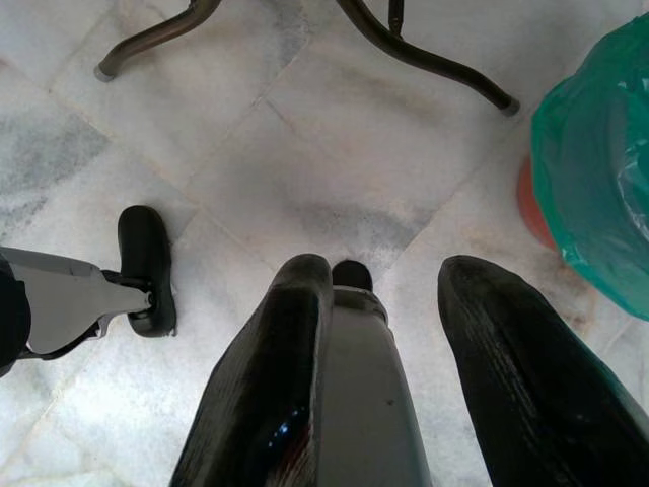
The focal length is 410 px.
hey which is further back, the green bag at pixel (598, 153) or pixel (37, 438)
Answer in a sentence.

Pixel (37, 438) is further away.

How far off is pixel (253, 52) from whoever took this picture (centimeters)? Answer in a sentence.

Its depth is about 62.9 cm.

Depth reading at pixel (424, 224) (centimeters)? Tell me briefly.

Close to 61.9 cm.

Pixel (127, 246) is how far from the camera (centimeters)? Tell me briefly.

Maybe 59.9 cm.

Is pixel (395, 265) more than 50 cm from where the picture was taken? Reply YES or NO.

YES

Looking at this photo, what's the depth of pixel (207, 168) (centimeters)? Tell me briefly.

Looks like 63.3 cm.

Estimate the distance from the camera to pixel (110, 181). [centimeters] Answer in a sentence.

The camera is 64.1 cm from pixel (110, 181).

